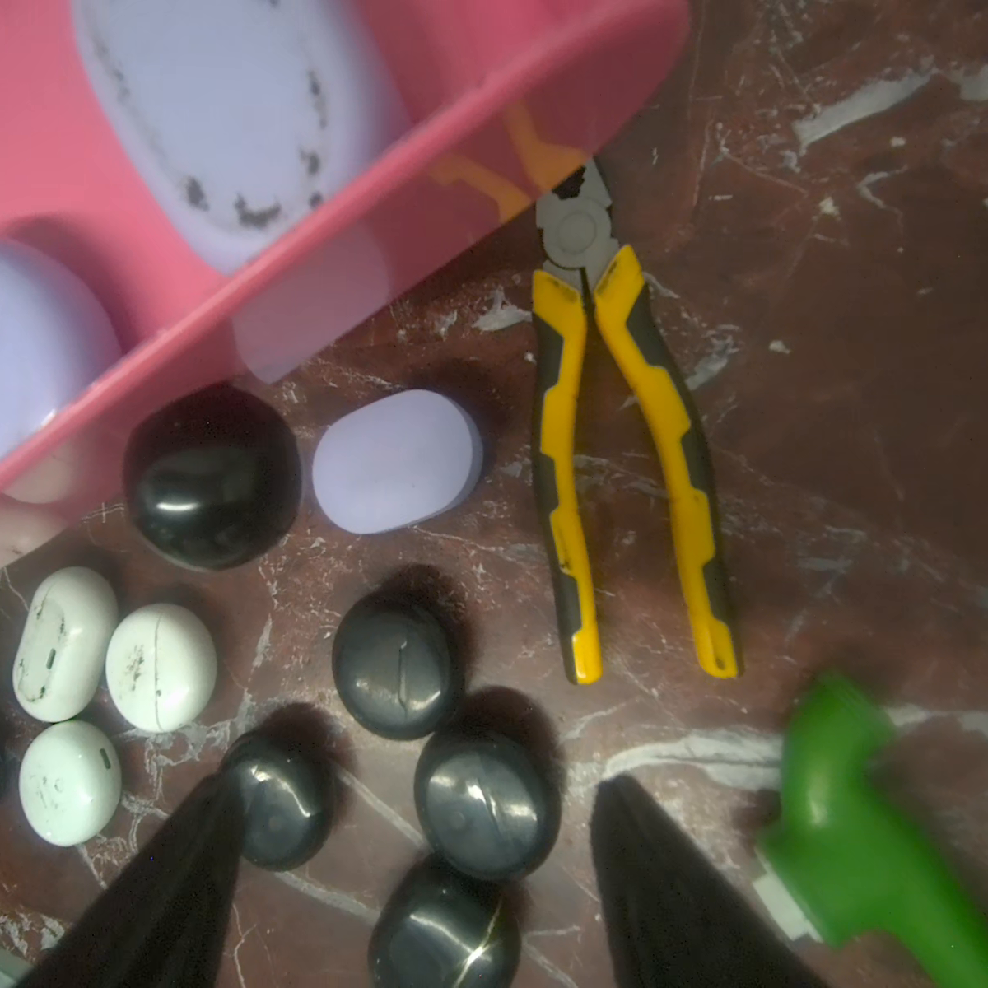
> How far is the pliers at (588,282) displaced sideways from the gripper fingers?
Right: 2.1 inches
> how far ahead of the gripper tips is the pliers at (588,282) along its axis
4.8 inches
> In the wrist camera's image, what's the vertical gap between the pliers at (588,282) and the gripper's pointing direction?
Up: 2.5 inches
